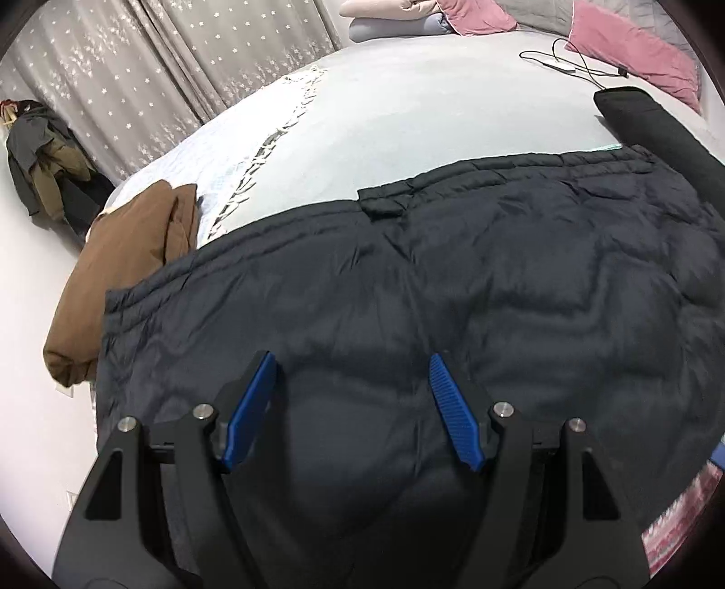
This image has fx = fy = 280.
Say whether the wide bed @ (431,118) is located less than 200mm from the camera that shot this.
No.

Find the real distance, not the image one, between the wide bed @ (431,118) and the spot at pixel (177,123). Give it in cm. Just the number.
197.0

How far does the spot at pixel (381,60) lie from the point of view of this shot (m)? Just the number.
0.687

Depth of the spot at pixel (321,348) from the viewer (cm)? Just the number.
13.9

